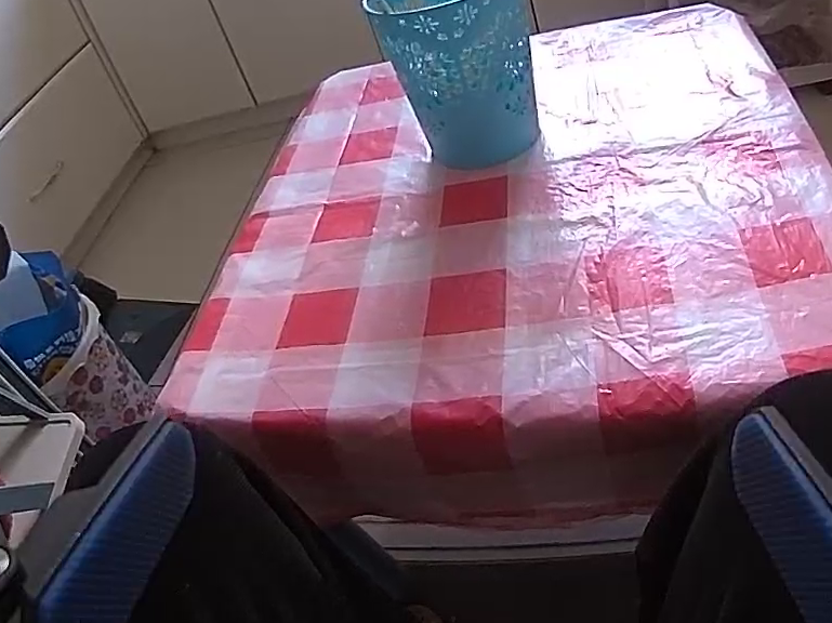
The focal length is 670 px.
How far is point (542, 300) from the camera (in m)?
0.443
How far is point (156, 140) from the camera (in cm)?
177.0
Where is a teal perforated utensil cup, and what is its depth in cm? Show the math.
Pixel: (457, 47)
Edges: (397, 73), (529, 49)
Size in the image = sqrt((529 - 397)^2 + (73 - 49)^2) = 134 px
Actual size ≈ 10.9 cm
Depth = focal length * actual size / size in the image = 670 * 10.9 / 134 = 54.5 cm
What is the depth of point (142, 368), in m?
1.118
